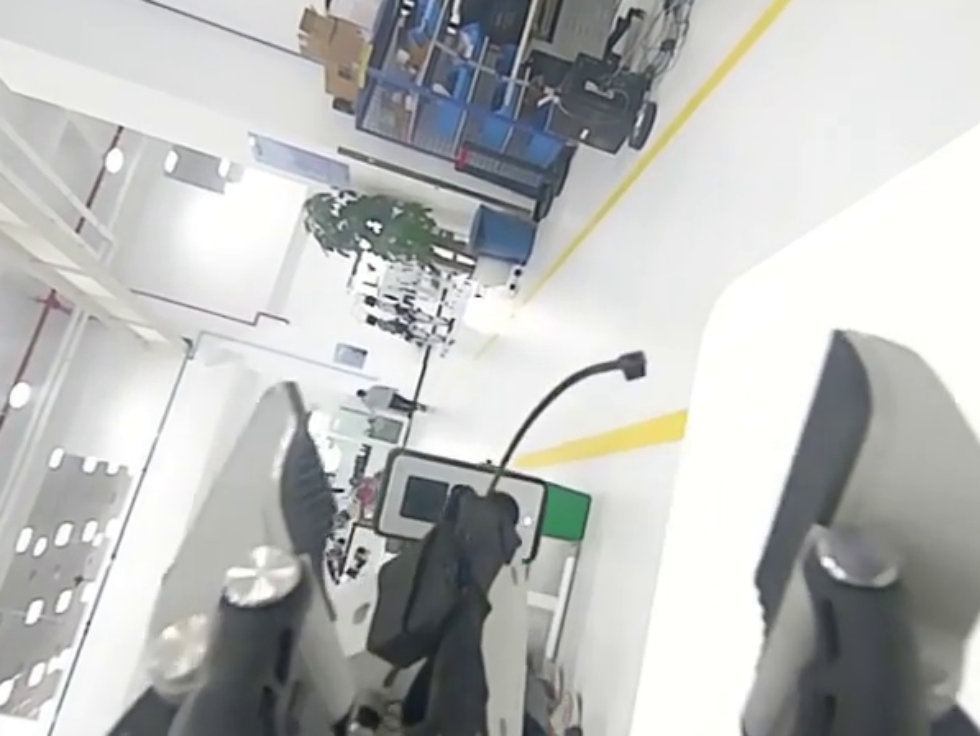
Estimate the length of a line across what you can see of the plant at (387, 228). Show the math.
Physical span ≈ 122.1 cm
Edges: (304, 219), (446, 235)
Span in the image = √((446 − 304)² + (235 − 219)²) = 143 px
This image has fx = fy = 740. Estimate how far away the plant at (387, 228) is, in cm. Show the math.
Distance = focal length × physical span ÷ span in the image = 740 × 122.1 ÷ 143 = 631.8 cm
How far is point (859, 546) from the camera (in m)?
0.089
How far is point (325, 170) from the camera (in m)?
5.668
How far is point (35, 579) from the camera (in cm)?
636.6
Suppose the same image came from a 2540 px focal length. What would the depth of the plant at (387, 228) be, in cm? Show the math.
Distance = focal length × physical span ÷ span in the image = 2540 × 122.1 ÷ 143 = 2168.8 cm
